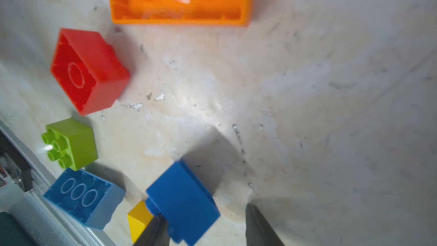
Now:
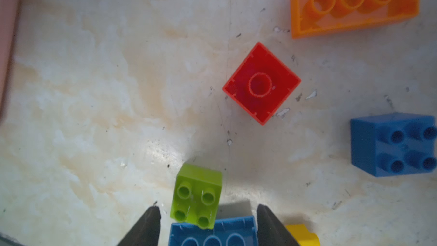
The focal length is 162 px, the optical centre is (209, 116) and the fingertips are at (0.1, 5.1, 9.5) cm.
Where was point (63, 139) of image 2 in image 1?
[15, 77]
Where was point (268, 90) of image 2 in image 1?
[82, 83]
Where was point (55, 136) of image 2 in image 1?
[12, 73]
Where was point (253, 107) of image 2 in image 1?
[74, 96]
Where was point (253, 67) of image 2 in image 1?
[68, 55]
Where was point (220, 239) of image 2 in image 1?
[85, 188]
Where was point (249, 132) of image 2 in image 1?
[114, 115]
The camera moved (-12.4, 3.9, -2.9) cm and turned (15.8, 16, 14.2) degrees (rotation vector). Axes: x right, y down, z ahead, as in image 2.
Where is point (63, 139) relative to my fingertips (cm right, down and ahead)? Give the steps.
Match in image 1: (15, 77)
Lens distortion: small
Without the rotation = (15, 77) rotated by (-15.8, -16, -14.2) degrees = (-163, 199)
Disparity in x = -163 - 63 = -226 px
Pixels from centre = -163 - 209 = -372 px
Depth = (focal length * move right - pixels from centre * move ahead) / disparity = (162 * (-12.4) - (-372) * (-2.9)) / (-226) = (-2008.8 - 1078.8) / (-226) = -3087.6 / (-226) = 13.7 cm
Right of the camera: about -12.3 cm
Down from the camera: about 1.8 cm
From the fingertips = (right, down, depth) - fingertips = (-12.3, 1.8, 13.7) - (0.1, 5.1, 9.5) = (-12.4, -3.3, 4.2) cm
Between the fingers? no
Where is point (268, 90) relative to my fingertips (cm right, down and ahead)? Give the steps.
Match in image 1: (82, 83)
Lens distortion: small
Without the rotation = (82, 83) rotated by (-15.8, -16, -14.2) degrees = (-17, 175)
Disparity in x = -17 - 268 = -285 px
Pixels from centre = -17 - 209 = -226 px
Depth = (focal length * move right - pixels from centre * move ahead) / disparity = (162 * (-12.4) - (-226) * (-2.9)) / (-285) = (-2008.8 - 655.4) / (-285) = -2664.2 / (-285) = 9.3 cm
Right of the camera = (x - centre x) * depth / focal length = (268 - 209) * 9.3 / 162 = 3.4 cm
Down from the camera = (y - centre y) * depth / focal length = (90 - 116) * 9.3 / 162 = -1.5 cm
From the fingertips = (right, down, depth) - fingertips = (3.4, -1.5, 9.3) - (0.1, 5.1, 9.5) = (3.3, -6.6, -0.2) cm
Between the fingers? no
